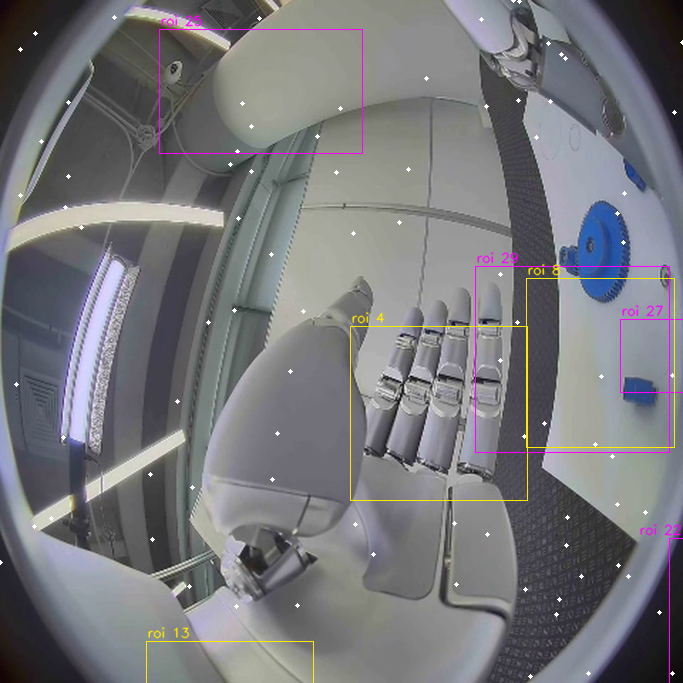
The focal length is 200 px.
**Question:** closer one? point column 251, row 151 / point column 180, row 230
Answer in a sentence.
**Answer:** Of point column 251, row 151 and point column 180, row 230, nearest the camera position is point column 180, row 230.

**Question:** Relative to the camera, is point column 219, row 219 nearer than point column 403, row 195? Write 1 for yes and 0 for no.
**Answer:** 0

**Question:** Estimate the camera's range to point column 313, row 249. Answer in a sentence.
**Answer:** The picture puts point column 313, row 249 at a depth of 1.26 metres.

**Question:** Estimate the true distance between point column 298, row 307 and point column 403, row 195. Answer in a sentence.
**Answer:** The real-world distance between point column 298, row 307 and point column 403, row 195 is approximately 0.87 metres.

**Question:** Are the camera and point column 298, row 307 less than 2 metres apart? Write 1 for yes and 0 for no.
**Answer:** 1

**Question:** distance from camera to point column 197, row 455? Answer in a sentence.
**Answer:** The estimated depth of point column 197, row 455 from the camera is 1.32 metres.

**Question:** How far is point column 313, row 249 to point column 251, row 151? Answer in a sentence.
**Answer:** distance from point column 313, row 249 to point column 251, row 151 is roughly 1.31 metres

